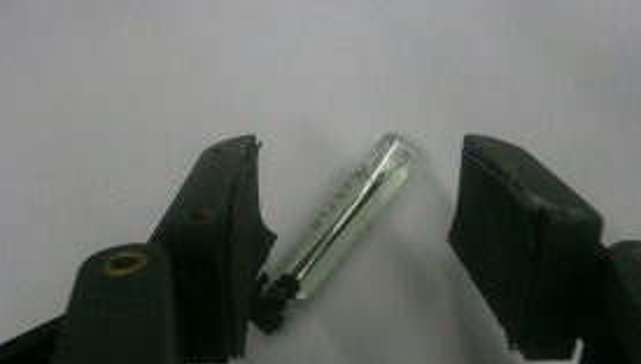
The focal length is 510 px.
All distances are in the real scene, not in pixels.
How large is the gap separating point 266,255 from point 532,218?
0.203 feet

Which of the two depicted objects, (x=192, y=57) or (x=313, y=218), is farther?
(x=192, y=57)

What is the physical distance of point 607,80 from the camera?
4.76 inches

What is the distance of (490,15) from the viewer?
5.23 inches

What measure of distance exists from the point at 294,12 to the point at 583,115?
0.261 feet

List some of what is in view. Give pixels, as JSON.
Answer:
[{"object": "small clear vial", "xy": [343, 220]}]

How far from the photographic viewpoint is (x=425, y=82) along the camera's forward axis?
128mm

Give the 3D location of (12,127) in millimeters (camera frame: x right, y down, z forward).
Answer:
(-86, -15, 141)

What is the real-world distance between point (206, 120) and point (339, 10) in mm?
48

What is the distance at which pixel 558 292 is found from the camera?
72 mm

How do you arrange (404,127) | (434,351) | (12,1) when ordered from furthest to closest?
(12,1) → (404,127) → (434,351)

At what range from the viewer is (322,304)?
0.360ft

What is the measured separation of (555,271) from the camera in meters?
0.071

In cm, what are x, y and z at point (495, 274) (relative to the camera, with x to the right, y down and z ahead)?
(2.8, 1.5, 8.2)

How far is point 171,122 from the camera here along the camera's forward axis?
0.439 feet

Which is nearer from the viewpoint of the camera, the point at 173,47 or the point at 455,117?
the point at 455,117

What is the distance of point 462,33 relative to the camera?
0.132 m

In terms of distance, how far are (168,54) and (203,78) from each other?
1.4 centimetres
